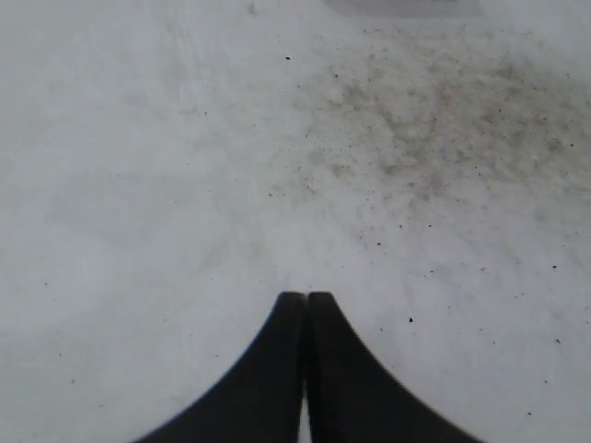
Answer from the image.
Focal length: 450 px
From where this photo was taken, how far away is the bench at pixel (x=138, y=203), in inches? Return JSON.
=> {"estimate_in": 9}
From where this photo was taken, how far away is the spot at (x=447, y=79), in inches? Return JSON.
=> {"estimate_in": 14}
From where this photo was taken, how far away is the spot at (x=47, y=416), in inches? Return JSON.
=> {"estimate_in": 6}
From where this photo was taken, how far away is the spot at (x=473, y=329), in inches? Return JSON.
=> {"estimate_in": 9}
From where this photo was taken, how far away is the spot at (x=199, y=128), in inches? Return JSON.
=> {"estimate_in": 10}
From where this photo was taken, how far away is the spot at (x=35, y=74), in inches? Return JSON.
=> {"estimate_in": 10}
